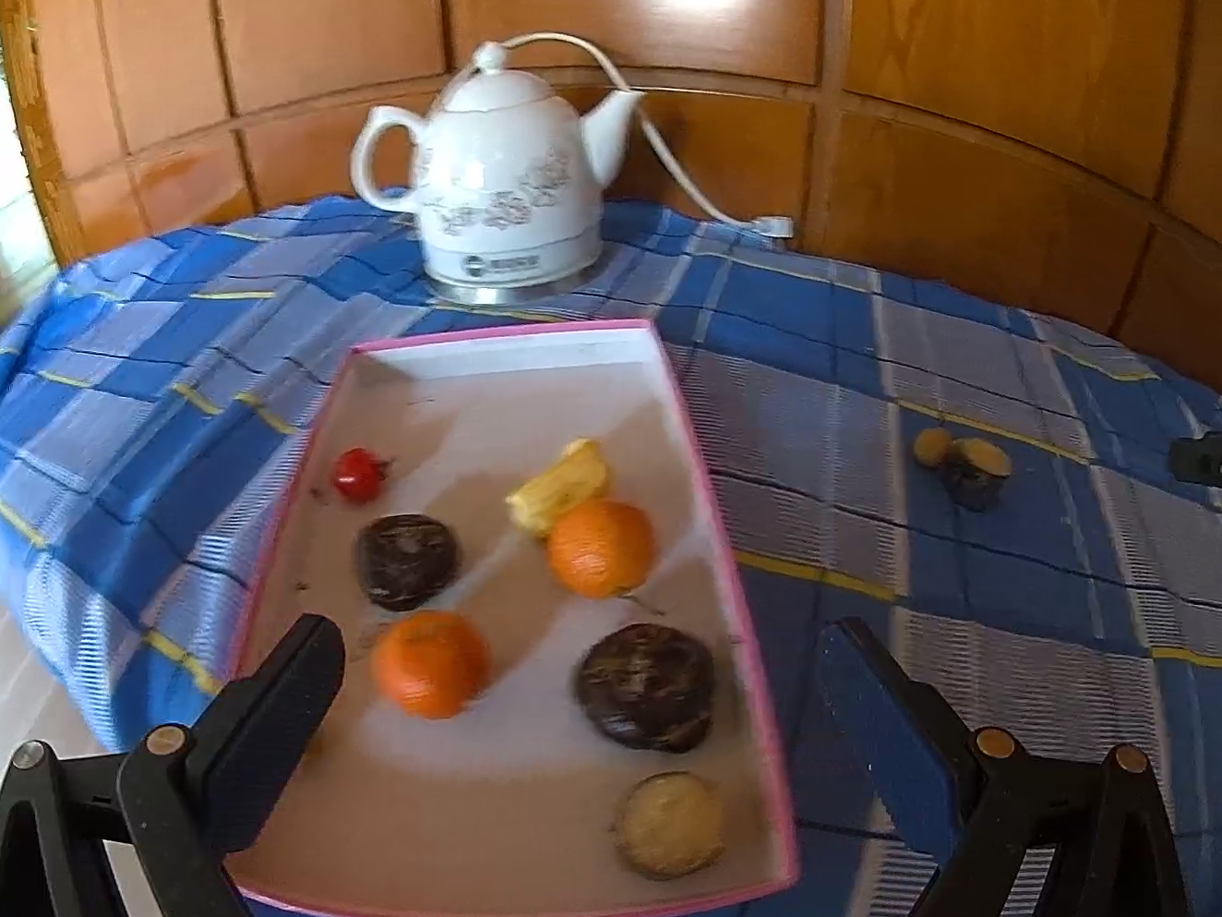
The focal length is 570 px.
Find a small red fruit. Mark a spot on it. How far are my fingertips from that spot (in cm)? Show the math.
Where the fingertips would meet: pixel (578, 599), depth ≈ 13.1 cm
Small red fruit: pixel (358, 474), depth ≈ 25.6 cm
Forward = object depth - fingertip depth = 25.6 - 13.1 = 12.5 cm
Right of the fingertips ≈ -10.5 cm
Down from the fingertips ≈ -2.4 cm
Total distance = sqrt(forward^2 + right^2 + down^2) = sqrt(12.5^2 + (-10.5)^2 + (-2.4)^2) = 16.5 cm
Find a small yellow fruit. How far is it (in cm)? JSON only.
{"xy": [933, 445], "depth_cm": 27.1}
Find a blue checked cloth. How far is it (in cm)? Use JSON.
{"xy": [999, 639], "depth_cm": 19.6}
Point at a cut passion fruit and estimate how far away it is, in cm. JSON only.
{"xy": [973, 471], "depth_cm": 24.6}
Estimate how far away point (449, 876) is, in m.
0.14
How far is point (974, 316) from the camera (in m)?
0.40
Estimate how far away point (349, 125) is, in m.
0.57
